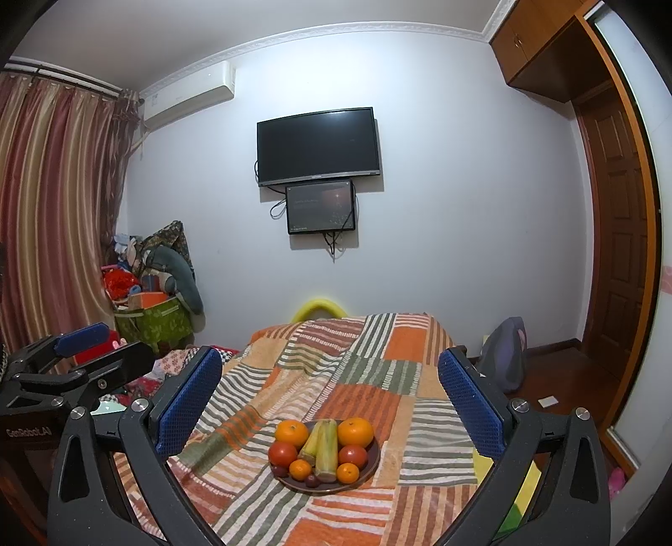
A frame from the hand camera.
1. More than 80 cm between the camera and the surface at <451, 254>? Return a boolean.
true
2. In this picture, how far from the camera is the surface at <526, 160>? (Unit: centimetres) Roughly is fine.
roughly 124 cm
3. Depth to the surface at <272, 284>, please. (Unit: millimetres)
roughly 1637 mm
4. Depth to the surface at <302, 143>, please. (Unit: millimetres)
roughly 1381 mm
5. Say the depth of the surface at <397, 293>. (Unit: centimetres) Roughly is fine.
roughly 153 cm
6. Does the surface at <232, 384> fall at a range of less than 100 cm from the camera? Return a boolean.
true
